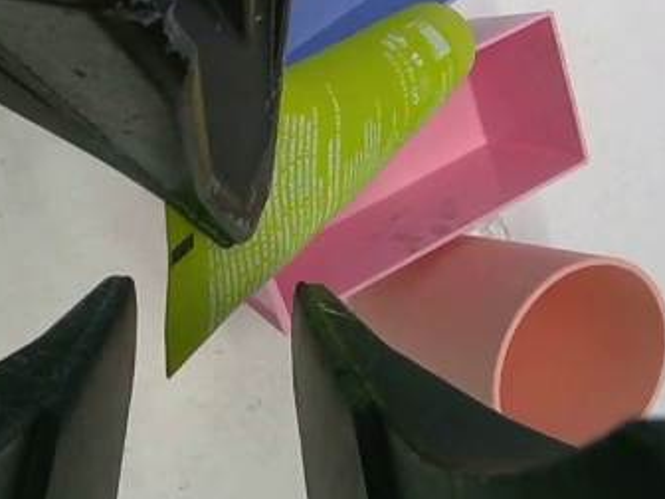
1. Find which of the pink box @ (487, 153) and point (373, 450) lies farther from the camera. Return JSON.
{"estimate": "pink box @ (487, 153)"}
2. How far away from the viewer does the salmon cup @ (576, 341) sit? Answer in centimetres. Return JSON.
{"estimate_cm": 36.4}
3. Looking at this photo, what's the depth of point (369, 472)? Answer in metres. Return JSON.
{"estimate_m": 0.076}
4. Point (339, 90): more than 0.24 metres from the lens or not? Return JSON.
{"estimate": false}
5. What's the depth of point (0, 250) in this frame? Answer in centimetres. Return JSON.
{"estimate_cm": 32.4}
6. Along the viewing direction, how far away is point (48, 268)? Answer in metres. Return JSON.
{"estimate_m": 0.336}
